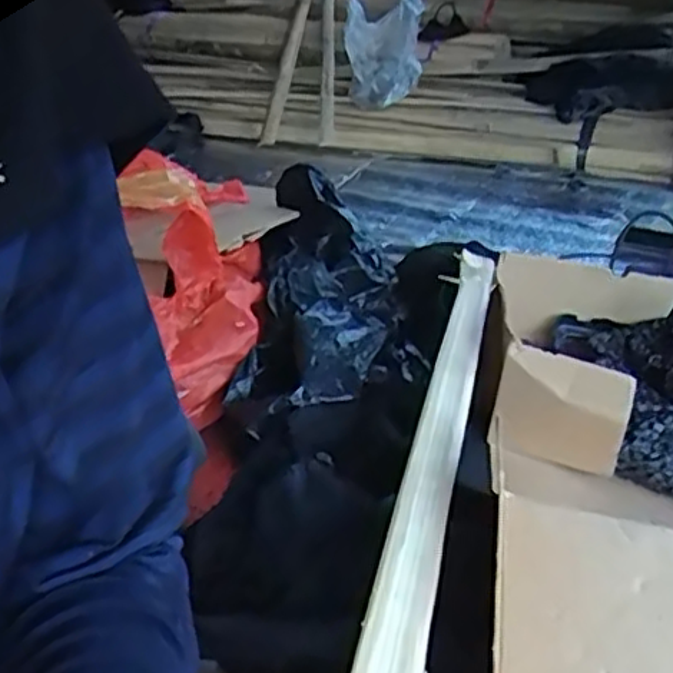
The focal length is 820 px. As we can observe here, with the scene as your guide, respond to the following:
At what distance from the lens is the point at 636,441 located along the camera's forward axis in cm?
64.7

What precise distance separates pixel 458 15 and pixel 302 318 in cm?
98.2

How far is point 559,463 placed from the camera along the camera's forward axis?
0.664 meters

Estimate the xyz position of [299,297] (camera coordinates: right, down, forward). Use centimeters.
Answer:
(-4.0, -4.3, 88.9)

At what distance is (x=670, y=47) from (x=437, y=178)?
0.416 metres

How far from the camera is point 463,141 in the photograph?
1.450 m

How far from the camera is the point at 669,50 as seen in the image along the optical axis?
1.248 meters

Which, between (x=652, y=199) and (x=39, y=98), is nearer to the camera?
(x=39, y=98)

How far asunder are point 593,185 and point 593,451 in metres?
0.794

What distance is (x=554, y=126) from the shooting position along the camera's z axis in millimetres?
1376

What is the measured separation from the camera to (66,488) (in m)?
0.275

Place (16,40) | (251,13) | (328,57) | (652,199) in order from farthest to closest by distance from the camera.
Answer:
(251,13)
(328,57)
(652,199)
(16,40)

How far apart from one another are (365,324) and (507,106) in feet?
2.462

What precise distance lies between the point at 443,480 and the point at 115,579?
27.9 centimetres

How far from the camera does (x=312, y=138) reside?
1556 mm

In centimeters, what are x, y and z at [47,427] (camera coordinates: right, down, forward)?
(-9.2, 2.9, 26.1)

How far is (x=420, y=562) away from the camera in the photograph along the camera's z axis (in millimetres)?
474

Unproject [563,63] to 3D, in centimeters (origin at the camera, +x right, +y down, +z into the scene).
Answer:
(37.3, -44.9, 133.4)

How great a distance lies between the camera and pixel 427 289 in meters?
1.051

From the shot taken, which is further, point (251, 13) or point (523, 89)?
point (251, 13)

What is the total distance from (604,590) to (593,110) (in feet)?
3.348

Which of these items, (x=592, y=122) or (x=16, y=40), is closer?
(x=16, y=40)

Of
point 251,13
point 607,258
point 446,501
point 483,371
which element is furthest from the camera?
point 251,13
